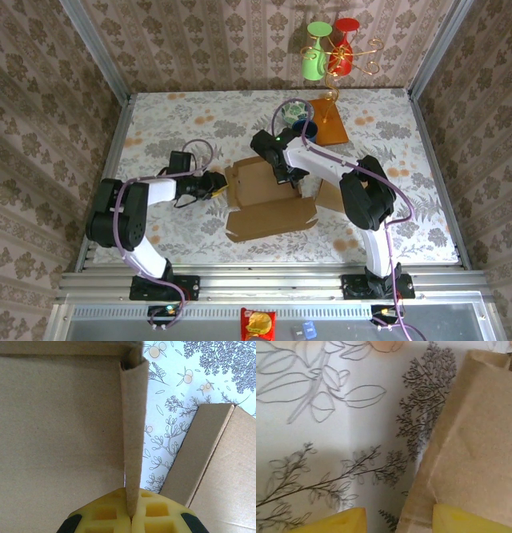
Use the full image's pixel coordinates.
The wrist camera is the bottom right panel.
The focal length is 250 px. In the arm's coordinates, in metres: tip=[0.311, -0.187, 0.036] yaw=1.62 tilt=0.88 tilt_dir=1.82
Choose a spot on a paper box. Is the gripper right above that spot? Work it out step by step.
Paper box: at (504, 438)
Where the gripper would land: (400, 518)
Gap right in the image ≈ 0.023 m
Gap up in the image ≈ 0.030 m
Image right, in the arm's axes = (cos(yaw), sin(yaw)) = (cos(1.62), sin(1.62)) = (-0.049, 0.999)
Image up, in the arm's axes = (-sin(yaw), cos(yaw)) = (-0.999, -0.049)
Move = gap right · image right + gap up · image up = 0.023 · (-0.049, 0.999) + 0.030 · (-0.999, -0.049) = (-0.031, 0.022) m
New position = tip + move = (0.311, -0.187) + (-0.031, 0.022) = (0.280, -0.165) m
Length of the move = √((-0.031)² + 0.022²) = 0.038 m
Lined up (within 0.02 m)? 0.038 ≥ 0.02, so no
